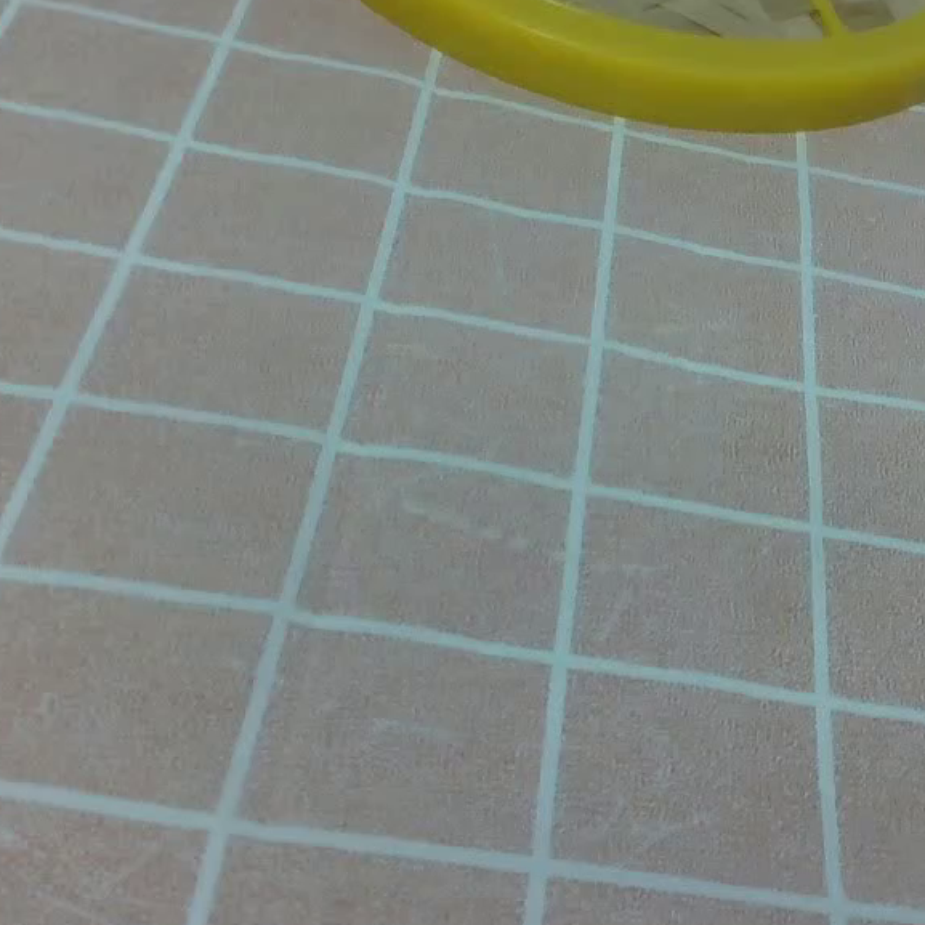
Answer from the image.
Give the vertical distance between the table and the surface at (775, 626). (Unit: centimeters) 0.0
